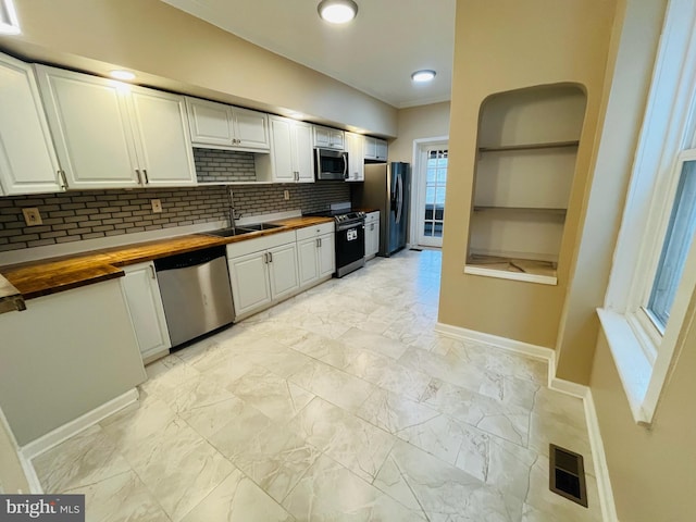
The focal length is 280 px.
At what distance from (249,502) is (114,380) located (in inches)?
49.4

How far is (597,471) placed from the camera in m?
1.40

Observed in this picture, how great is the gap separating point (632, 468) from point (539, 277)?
134cm

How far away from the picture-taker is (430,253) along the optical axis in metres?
5.49

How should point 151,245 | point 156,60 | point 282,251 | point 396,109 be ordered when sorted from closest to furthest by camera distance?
point 156,60 → point 151,245 → point 282,251 → point 396,109

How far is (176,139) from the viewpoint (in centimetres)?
247

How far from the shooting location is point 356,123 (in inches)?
167

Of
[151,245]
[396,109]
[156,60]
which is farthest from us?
[396,109]

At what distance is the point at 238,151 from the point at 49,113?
1593 mm

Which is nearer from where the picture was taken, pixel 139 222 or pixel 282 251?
pixel 139 222

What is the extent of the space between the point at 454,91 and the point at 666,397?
214cm

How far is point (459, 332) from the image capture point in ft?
8.55

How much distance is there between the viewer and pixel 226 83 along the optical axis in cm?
253

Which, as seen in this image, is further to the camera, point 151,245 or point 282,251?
point 282,251

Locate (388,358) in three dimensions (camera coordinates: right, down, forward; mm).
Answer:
(337, 804, 2344)

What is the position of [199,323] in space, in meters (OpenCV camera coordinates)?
(-1.36, 0.57, 2.59)

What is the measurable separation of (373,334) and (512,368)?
45.6 inches

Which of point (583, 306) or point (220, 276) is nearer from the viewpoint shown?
point (583, 306)

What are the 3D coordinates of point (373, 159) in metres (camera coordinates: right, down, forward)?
(0.48, -1.91, 5.32)

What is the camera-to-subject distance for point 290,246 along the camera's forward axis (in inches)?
135

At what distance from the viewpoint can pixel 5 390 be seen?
147 centimetres

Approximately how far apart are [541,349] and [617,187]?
134 centimetres

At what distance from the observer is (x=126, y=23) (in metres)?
1.92
